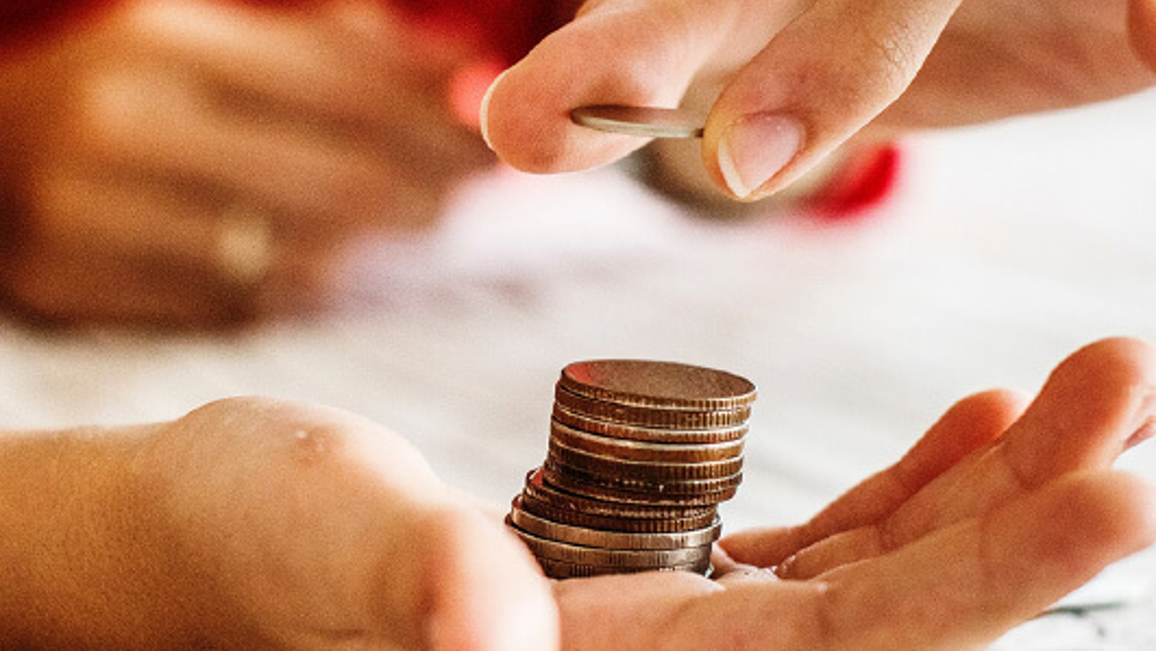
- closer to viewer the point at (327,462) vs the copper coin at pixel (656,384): point at (327,462)
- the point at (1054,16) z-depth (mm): 316
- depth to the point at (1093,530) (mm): 212
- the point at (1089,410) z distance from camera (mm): 252
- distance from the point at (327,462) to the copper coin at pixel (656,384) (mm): 57
